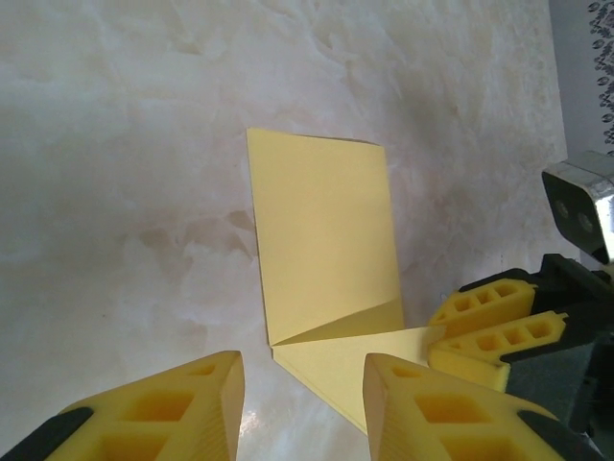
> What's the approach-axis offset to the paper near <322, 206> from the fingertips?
10.8 centimeters
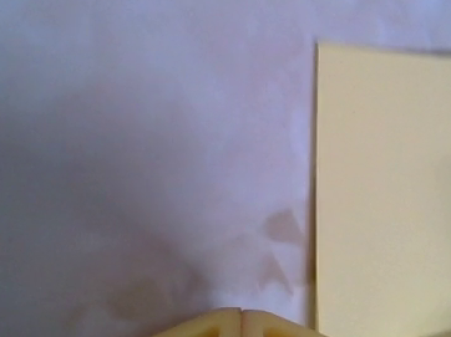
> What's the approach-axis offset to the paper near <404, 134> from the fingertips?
5.5 centimeters
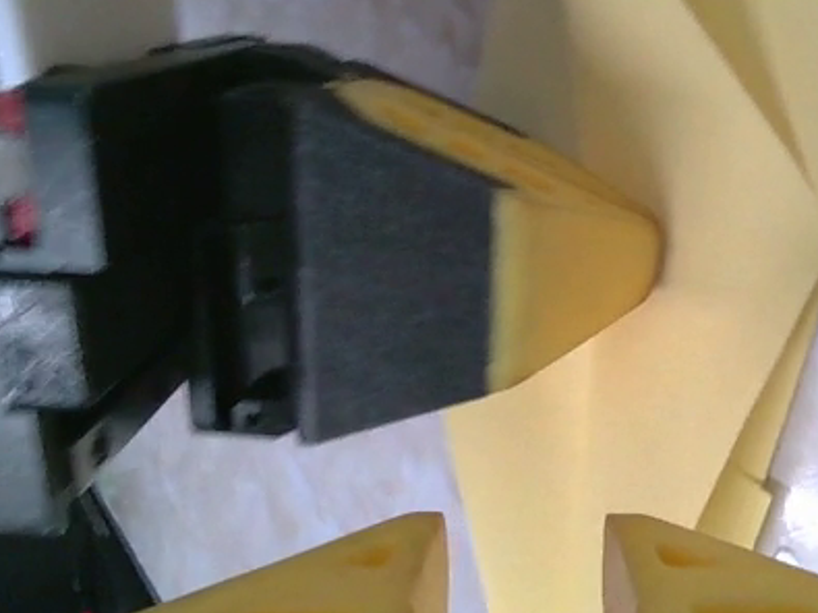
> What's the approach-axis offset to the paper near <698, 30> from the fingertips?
8.1 centimeters
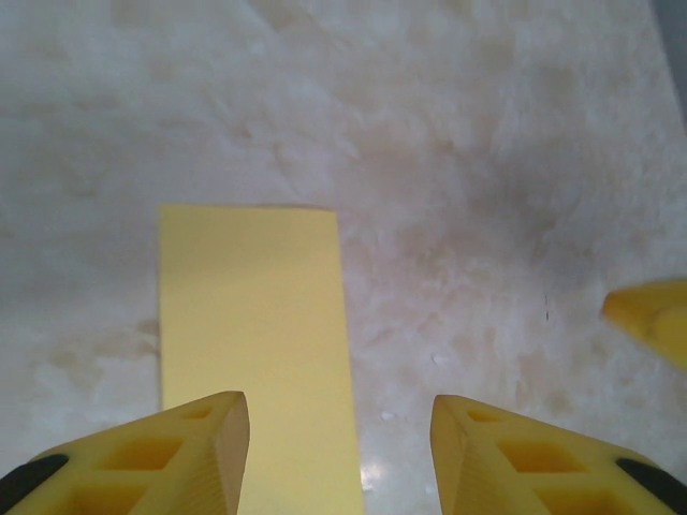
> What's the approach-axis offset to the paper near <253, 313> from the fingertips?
12.0 centimeters
